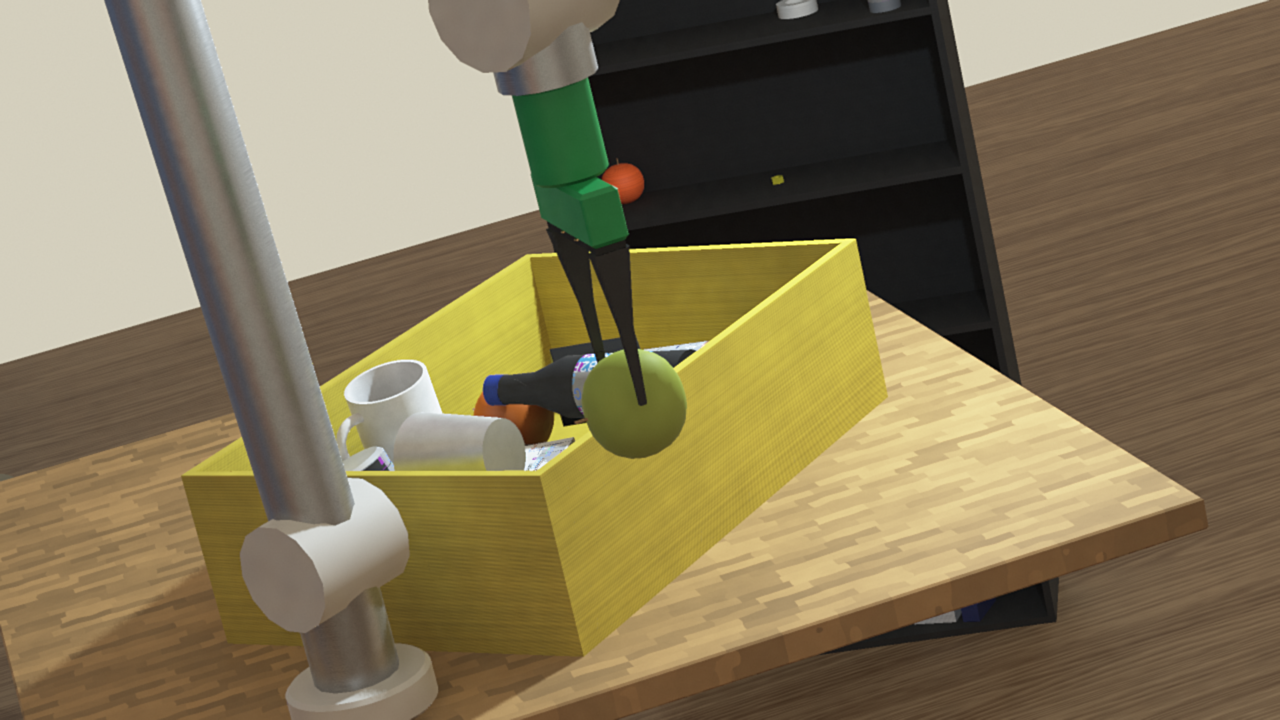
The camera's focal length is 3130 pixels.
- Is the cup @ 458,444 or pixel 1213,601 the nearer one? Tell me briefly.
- Closer: the cup @ 458,444
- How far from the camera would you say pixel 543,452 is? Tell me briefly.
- About 2.93 meters from the camera.
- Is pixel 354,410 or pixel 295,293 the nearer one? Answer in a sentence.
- Pixel 354,410 sits closer.
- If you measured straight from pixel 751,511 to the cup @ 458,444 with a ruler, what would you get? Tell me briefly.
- Around 0.31 meters.
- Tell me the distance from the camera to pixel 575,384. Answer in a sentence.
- I'd estimate 2.94 meters.
